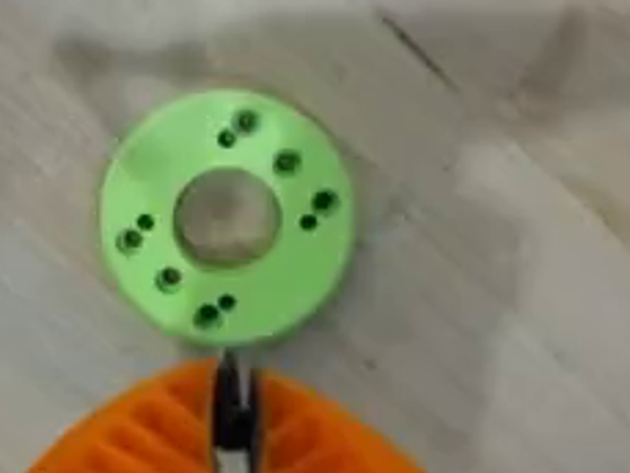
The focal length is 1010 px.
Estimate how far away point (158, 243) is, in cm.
35.2
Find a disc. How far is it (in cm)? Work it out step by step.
Location: (226, 221)
Endpoints: (113, 275), (340, 162)
Apparent size = sqrt((340 - 113)^2 + (275 - 162)^2) = 254 px
Physical size: about 8.8 cm
Distance from the camera = focal length * physical size / apparent size = 1010 * 8.8 / 254 = 35.0 cm
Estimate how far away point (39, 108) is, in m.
0.36
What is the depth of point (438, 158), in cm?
36.1
